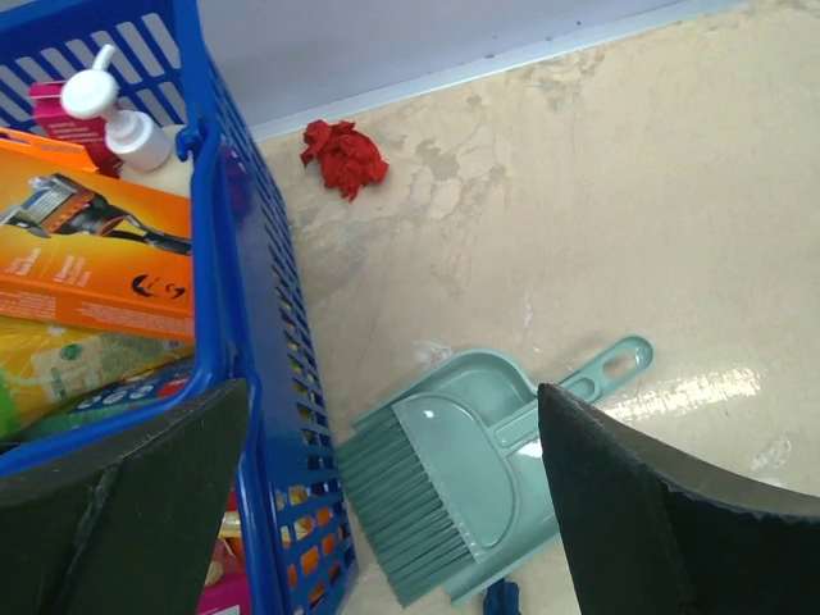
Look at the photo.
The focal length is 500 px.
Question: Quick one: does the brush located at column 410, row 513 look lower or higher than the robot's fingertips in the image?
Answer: Lower.

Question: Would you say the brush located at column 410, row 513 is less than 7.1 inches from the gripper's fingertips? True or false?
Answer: False.

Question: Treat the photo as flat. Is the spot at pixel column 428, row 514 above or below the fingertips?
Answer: Below.

